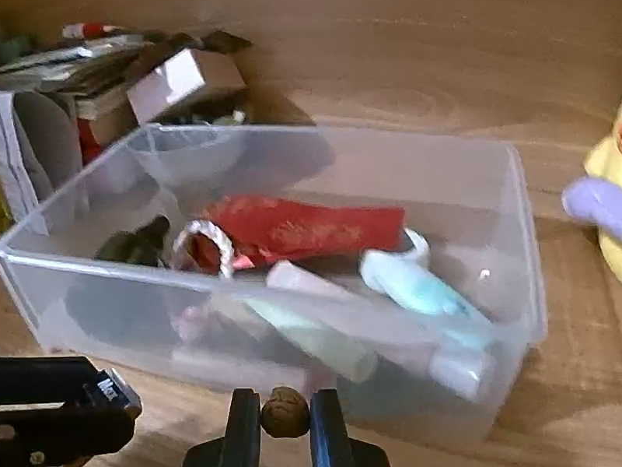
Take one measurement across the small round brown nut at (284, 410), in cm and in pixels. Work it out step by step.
True size ≈ 1.4 cm
Edge pixels: (284, 387), (284, 437)
Size in pixels = 437 - 387 = 50 px
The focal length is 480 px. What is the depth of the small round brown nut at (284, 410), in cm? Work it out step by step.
Depth = focal length × true size / size in pixels = 480 × 1.4 / 50 = 13.4 cm
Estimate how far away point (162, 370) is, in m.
0.240
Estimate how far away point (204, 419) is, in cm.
22.3
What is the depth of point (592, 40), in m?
0.258
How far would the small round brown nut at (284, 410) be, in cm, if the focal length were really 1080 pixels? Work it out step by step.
Depth = focal length × true size / size in pixels = 1080 × 1.4 / 50 = 30.2 cm
